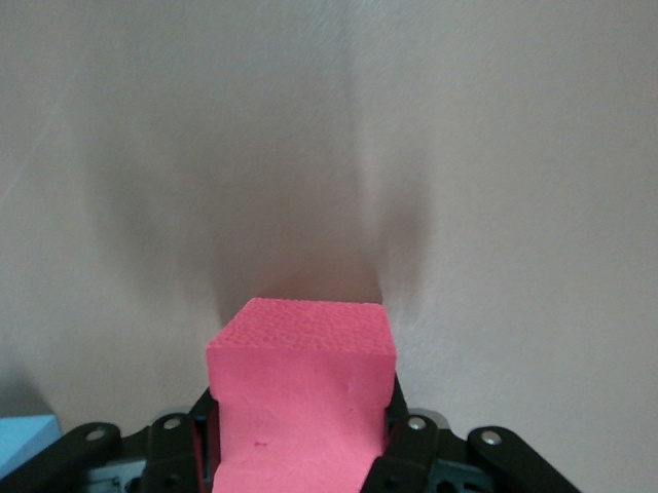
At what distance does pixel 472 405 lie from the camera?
192mm

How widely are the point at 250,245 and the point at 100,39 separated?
100 millimetres

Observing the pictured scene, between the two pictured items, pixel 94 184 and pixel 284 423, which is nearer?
pixel 284 423

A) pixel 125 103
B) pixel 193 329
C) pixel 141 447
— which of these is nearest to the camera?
pixel 141 447

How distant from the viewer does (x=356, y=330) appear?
0.142m

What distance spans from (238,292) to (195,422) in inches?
2.68

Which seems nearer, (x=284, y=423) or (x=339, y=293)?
(x=284, y=423)

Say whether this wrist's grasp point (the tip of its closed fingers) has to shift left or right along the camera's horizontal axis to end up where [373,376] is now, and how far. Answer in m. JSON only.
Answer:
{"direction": "right", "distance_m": 0.023}

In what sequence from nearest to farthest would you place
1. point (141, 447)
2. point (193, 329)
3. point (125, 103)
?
point (141, 447) → point (125, 103) → point (193, 329)

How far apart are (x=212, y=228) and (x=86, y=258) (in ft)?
0.191

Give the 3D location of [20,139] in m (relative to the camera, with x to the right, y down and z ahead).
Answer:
(-0.129, -0.046, 0.163)

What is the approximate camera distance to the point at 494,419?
0.194 meters

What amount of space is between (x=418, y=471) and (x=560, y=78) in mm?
155

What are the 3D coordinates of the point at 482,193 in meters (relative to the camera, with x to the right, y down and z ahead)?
(0.064, -0.024, 0.168)

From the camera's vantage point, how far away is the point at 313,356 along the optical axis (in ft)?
0.404

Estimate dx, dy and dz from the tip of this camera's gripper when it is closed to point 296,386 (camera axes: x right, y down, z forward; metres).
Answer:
(-0.001, -0.020, -0.039)

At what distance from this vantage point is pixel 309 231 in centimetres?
17.2

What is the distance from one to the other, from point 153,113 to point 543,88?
0.517 feet

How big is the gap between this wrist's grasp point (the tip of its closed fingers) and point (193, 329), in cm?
6.2

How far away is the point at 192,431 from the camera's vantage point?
11.0 cm

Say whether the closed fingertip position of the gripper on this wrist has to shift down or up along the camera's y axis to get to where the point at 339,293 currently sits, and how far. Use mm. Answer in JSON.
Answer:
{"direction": "up", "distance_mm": 43}

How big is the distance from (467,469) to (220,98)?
0.505 ft

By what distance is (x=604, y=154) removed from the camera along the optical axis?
0.540ft

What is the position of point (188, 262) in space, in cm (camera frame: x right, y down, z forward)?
(-6.3, 0.5, 17.6)

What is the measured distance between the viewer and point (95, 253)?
0.174 metres

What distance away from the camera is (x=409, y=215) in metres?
0.171
